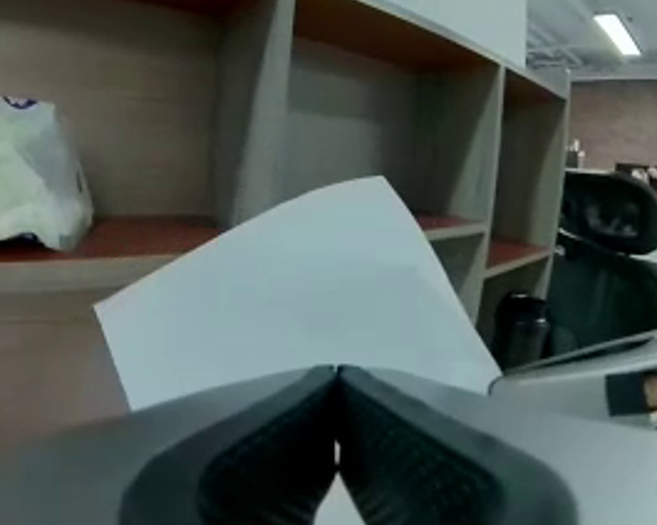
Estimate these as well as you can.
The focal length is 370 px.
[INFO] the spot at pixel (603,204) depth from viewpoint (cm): 61.9
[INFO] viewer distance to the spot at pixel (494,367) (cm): 19.3
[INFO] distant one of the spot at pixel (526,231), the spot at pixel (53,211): spot at pixel (526,231)
